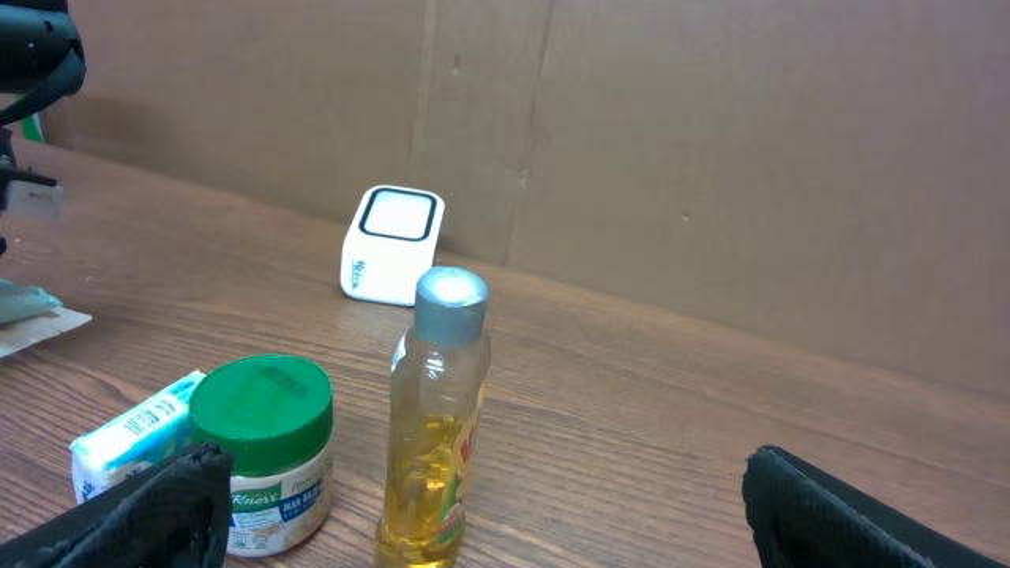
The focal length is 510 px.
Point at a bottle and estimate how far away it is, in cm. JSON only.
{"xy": [444, 352], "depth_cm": 21.7}
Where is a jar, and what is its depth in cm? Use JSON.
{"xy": [261, 404], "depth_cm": 24.6}
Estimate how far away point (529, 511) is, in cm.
31.5
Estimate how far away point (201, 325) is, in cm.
43.6
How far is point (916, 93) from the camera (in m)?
0.476
